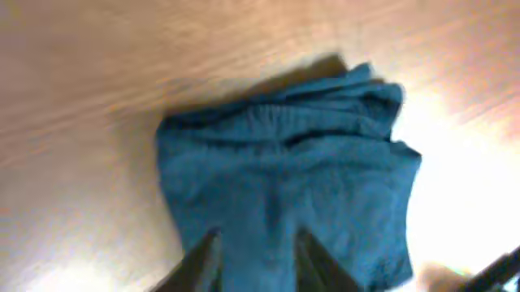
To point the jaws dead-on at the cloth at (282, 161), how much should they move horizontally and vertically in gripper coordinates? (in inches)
It's 0.8 inches right and 1.9 inches down.
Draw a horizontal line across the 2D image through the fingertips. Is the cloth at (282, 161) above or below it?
In the 2D image, the cloth at (282, 161) is above the fingertips.
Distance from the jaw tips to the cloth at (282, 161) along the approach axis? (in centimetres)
It's 14.4 centimetres.
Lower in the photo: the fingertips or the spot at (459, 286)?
The spot at (459, 286) is lower in the photo.
